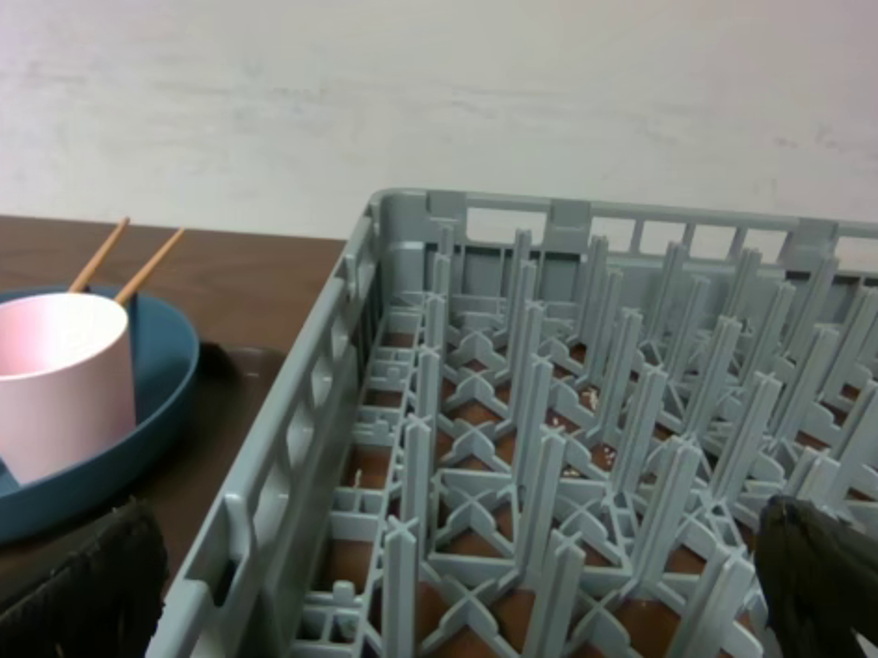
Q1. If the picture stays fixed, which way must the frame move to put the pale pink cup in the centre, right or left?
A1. left

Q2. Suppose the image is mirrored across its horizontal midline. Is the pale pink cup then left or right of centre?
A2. left

